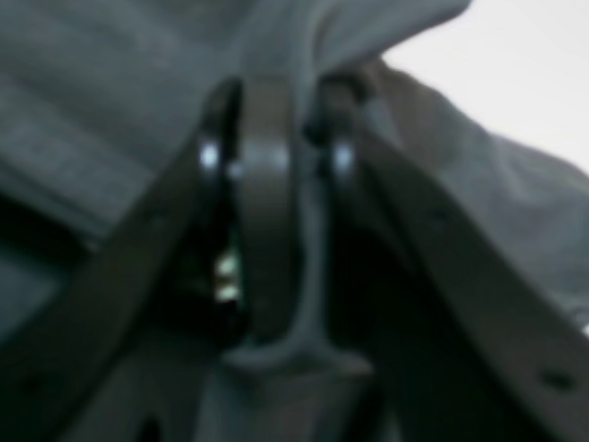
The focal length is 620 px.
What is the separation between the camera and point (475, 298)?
0.068 m

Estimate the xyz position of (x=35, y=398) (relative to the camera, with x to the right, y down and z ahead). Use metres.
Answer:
(-0.023, 0.015, 0.056)

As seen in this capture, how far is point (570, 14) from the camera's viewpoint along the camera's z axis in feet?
0.847

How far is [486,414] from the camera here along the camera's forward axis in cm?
6.3

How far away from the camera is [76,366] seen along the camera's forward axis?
60 mm

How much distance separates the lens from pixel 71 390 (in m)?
0.057

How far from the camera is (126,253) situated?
77 mm

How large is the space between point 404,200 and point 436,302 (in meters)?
0.019

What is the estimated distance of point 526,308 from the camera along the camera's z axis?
6.7 centimetres

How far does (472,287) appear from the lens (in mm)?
70

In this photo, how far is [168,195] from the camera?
0.089 m

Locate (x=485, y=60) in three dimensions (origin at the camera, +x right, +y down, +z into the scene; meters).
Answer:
(0.074, -0.063, 0.238)

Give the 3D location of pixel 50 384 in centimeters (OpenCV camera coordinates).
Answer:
(-2.2, 1.5, 5.7)
